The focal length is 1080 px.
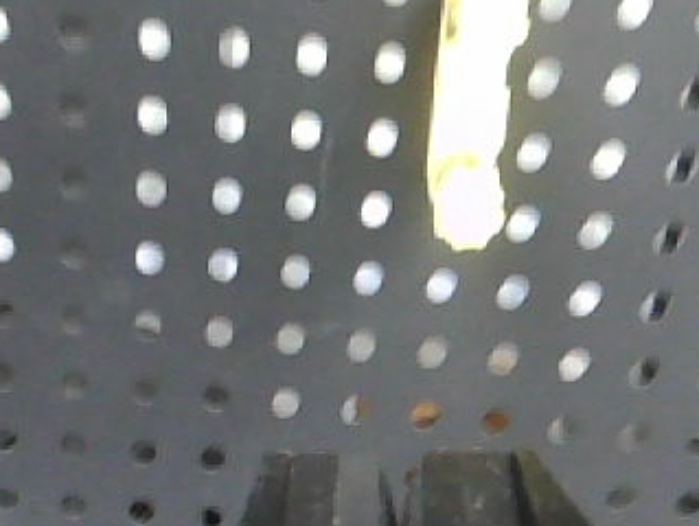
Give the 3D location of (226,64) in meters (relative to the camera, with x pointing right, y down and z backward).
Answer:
(-0.026, -0.042, -0.228)

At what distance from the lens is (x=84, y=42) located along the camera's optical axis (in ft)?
0.75

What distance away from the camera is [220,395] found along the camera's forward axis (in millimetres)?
254

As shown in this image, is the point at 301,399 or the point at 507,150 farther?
the point at 301,399

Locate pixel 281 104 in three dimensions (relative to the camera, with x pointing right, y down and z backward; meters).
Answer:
(-0.014, -0.034, -0.230)

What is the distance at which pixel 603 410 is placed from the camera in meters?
0.25

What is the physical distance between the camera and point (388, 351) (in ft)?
0.81

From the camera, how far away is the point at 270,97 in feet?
0.75

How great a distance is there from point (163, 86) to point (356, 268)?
57mm

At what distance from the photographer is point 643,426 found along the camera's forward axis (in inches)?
9.94

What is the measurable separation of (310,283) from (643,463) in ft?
0.30

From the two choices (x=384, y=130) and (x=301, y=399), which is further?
(x=301, y=399)

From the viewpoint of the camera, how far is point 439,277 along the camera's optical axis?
0.795ft

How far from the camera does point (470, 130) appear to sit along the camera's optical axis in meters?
0.22

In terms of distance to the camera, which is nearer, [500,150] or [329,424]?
[500,150]

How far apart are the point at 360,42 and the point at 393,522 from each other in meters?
0.14

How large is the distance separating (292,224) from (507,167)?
4.9 cm

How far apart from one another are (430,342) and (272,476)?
0.14 m

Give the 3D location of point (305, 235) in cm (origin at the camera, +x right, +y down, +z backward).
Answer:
(-1.0, -0.6, -24.0)

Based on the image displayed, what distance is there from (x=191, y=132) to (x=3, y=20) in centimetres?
4.4

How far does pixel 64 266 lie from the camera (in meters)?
0.24
